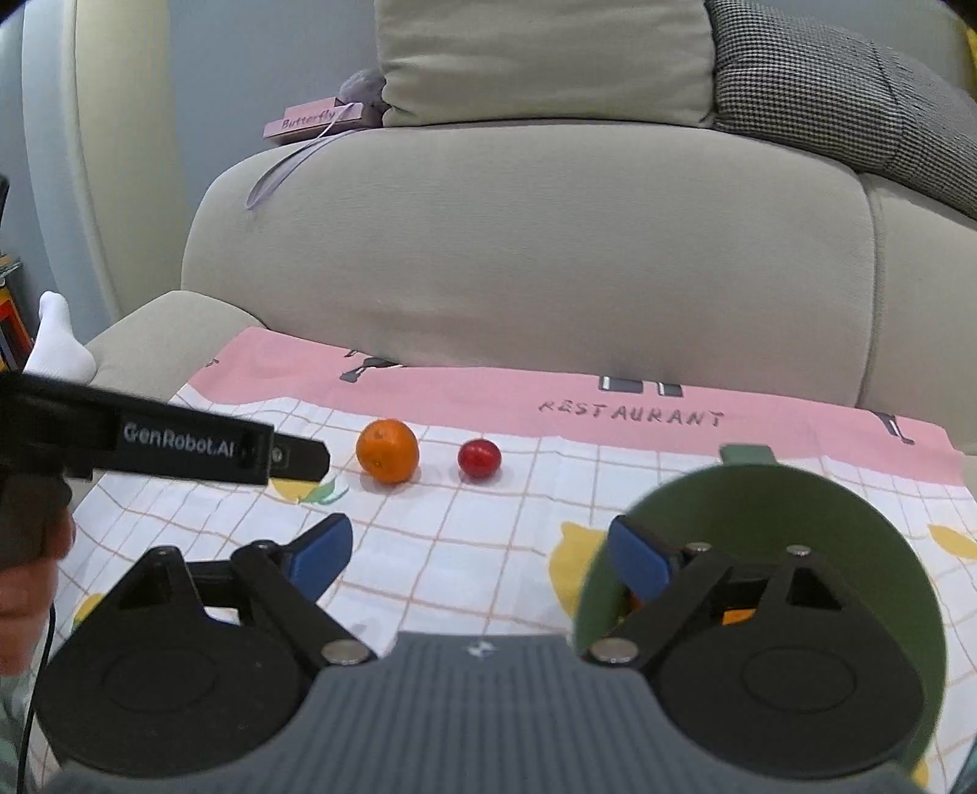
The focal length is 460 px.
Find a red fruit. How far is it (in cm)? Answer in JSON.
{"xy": [480, 458], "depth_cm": 32.6}
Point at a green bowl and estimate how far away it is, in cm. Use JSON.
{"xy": [794, 507], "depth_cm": 20.5}
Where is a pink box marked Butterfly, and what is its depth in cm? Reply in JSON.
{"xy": [312, 121], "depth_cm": 54.7}
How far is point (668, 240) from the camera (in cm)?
40.4
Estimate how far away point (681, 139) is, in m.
0.393
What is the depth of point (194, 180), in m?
0.783
